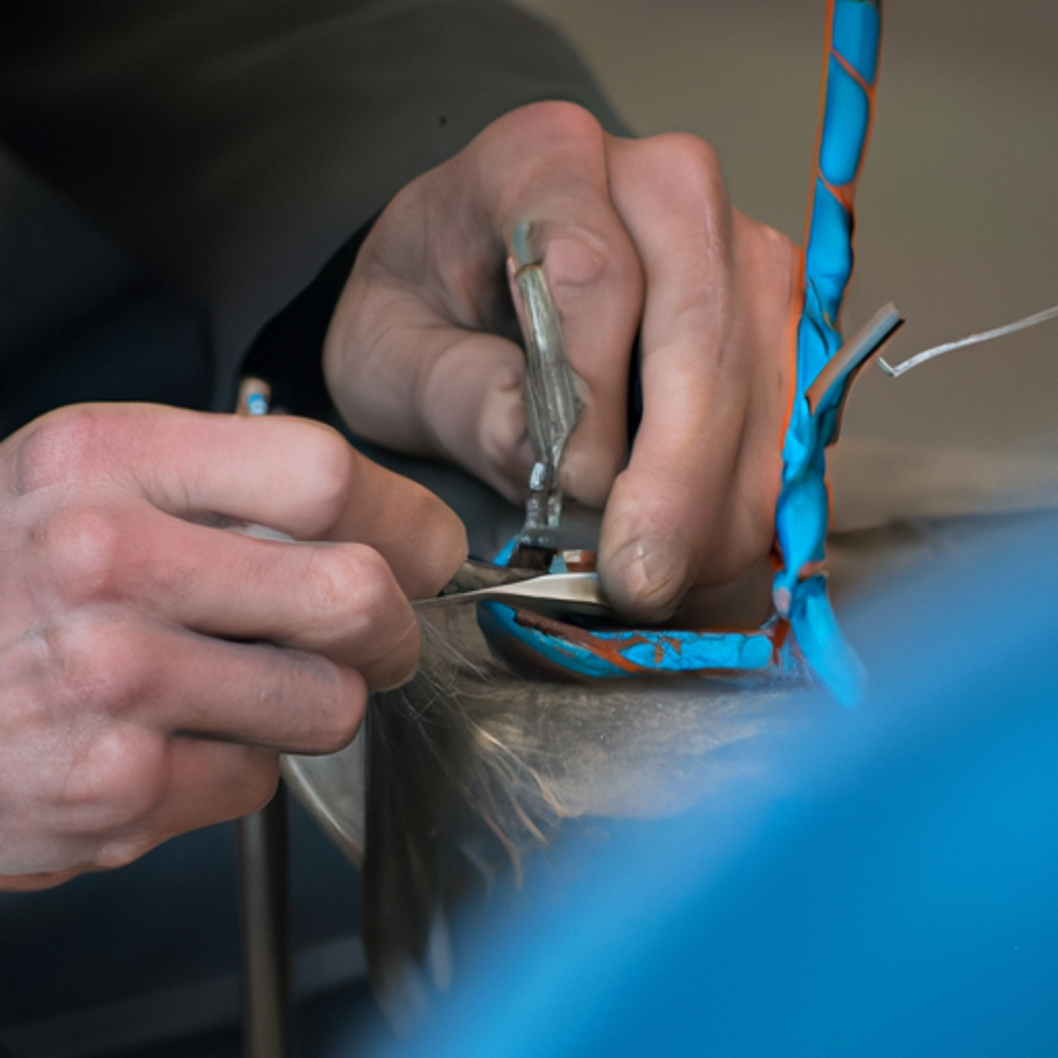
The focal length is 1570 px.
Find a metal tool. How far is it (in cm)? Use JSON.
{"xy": [544, 416], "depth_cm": 29.9}
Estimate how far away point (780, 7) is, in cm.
36.6
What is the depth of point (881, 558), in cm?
25.9
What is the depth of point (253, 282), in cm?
37.3
